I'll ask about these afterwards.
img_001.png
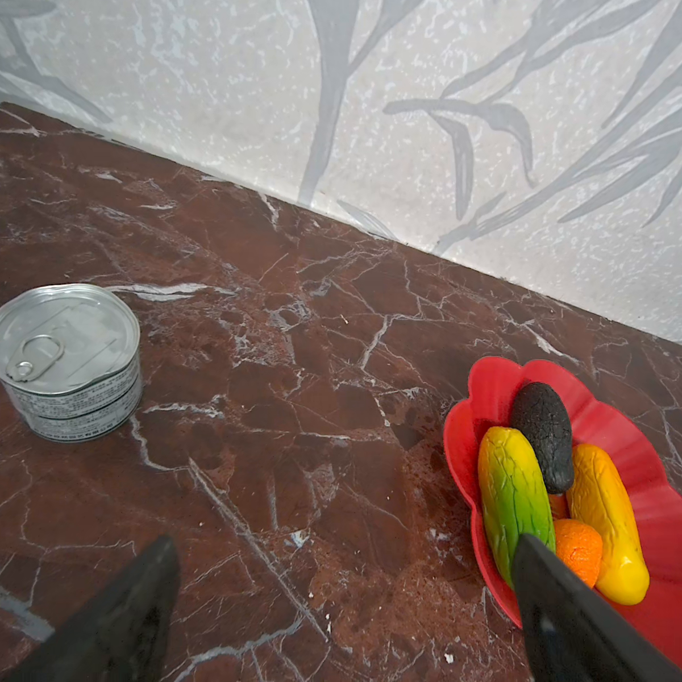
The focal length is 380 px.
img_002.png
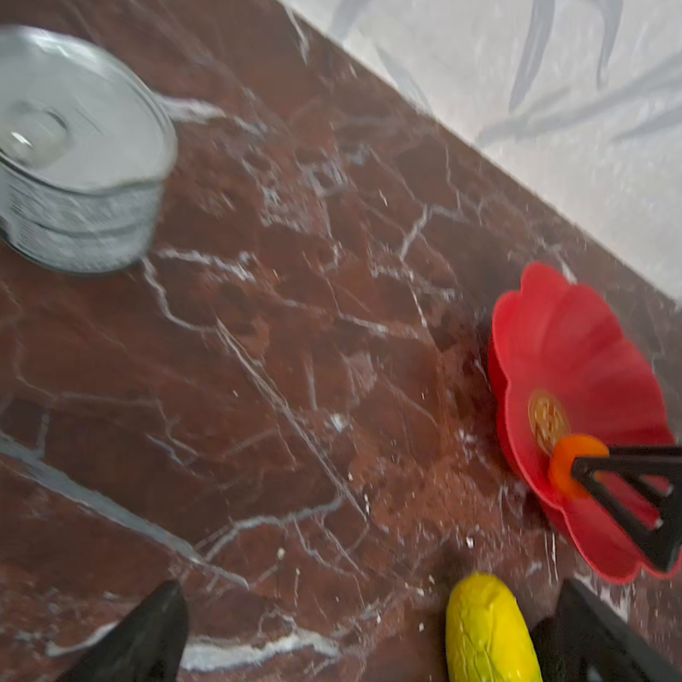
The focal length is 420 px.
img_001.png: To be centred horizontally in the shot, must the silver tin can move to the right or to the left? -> right
